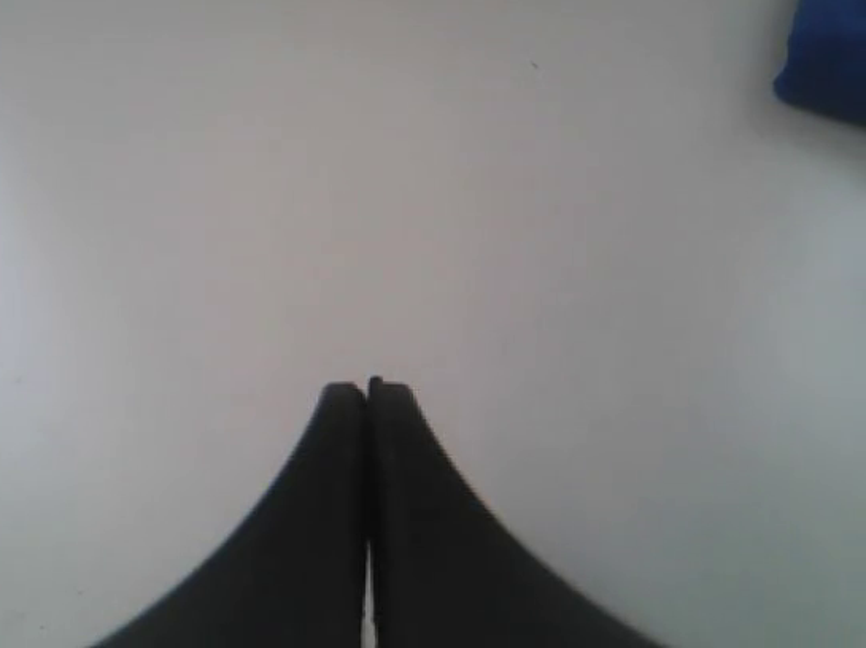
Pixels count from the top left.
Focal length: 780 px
Input: In the eye-in-hand camera, how far vertically is the blue towel at (827, 19) from the gripper's approach line?
Output: Up by 39 mm
Input: How far laterally do the gripper fingers have to travel to be aligned with the blue towel at (827, 19)?
Output: Right by 197 mm
Input: Along the tool's pointing axis, how far past the tip is the blue towel at (827, 19)?
Output: 241 mm
